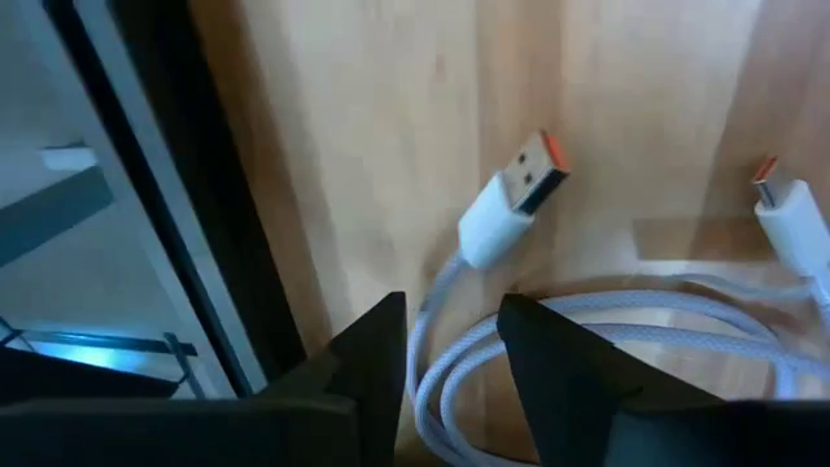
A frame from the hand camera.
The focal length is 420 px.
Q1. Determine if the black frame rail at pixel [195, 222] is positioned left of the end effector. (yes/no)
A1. yes

